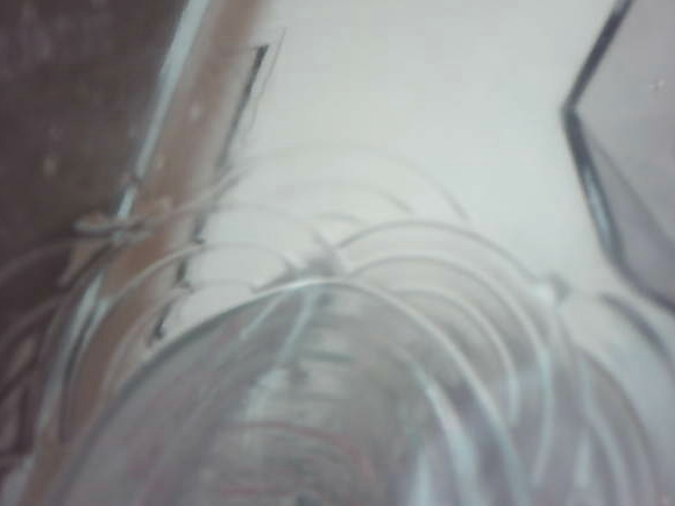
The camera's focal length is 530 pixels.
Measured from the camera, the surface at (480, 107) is 22.2 centimeters away.
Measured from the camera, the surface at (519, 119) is 20.4 centimeters away.
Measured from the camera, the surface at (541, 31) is 21.2 centimeters away.
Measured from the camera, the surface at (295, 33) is 36.4 centimeters away.
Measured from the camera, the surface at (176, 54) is 47.4 centimeters away.
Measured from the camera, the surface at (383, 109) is 27.0 centimeters away.
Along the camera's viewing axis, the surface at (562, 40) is 20.3 centimeters out.
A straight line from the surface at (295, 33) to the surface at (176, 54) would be 16.0 centimeters long.
